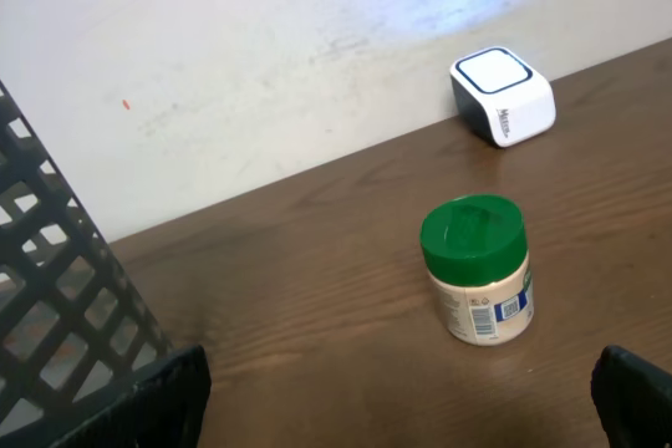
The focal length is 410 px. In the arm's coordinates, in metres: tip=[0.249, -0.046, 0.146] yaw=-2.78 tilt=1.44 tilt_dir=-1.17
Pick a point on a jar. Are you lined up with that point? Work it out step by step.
Jar: pixel (473, 235)
Going straight down, the gripper lands: below the picture
Error right in the picture ≈ 0.029 m
Error up in the picture ≈ 0.142 m
Picture right, in the arm's axes = (cos(yaw), sin(yaw)) = (cos(-2.78), sin(-2.78)) = (-0.935, -0.354)
Picture up, in the arm's axes = (-sin(yaw), cos(yaw)) = (0.354, -0.935)
Move = error right * picture right + error up * picture up = 0.029 * (-0.935, -0.354) + 0.142 * (0.354, -0.935) = (0.023, -0.143) m
Goal = tip + move = (0.249, -0.046) + (0.023, -0.143) = (0.272, -0.189) m
Distance to move = sqrt(0.023^2 + (-0.143)^2) = 0.145 m
Lined up (within 0.02 m)? 0.145 >= 0.02, so no
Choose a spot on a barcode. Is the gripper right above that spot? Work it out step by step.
Barcode: pixel (482, 312)
Going straight down, the gripper lands: below the picture
Error right in the picture ≈ 0.024 m
Error up in the picture ≈ 0.121 m
Picture right, in the arm's axes = (cos(yaw), sin(yaw)) = (cos(-2.78), sin(-2.78)) = (-0.935, -0.354)
Picture up, in the arm's axes = (-sin(yaw), cos(yaw)) = (0.354, -0.935)
Move = error right * picture right + error up * picture up = 0.024 * (-0.935, -0.354) + 0.121 * (0.354, -0.935) = (0.020, -0.122) m
Goal = tip + move = (0.249, -0.046) + (0.020, -0.122) = (0.269, -0.168) m
Distance to move = sqrt(0.020^2 + (-0.122)^2) = 0.124 m
Lined up (within 0.02 m)? 0.124 >= 0.02, so no
